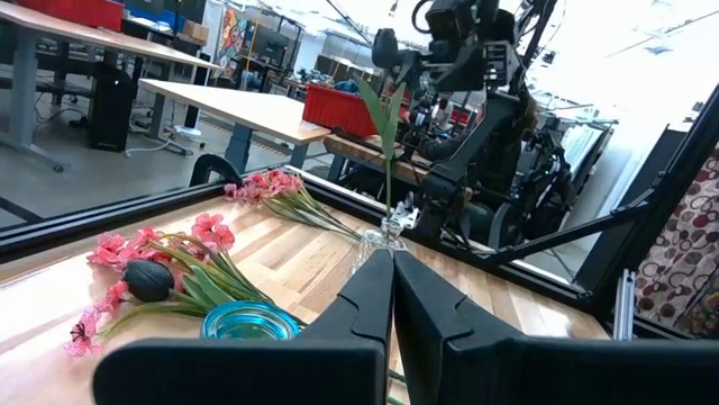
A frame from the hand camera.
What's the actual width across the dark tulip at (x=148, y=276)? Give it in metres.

0.044 m.

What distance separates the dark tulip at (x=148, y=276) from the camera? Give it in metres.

0.340 m.

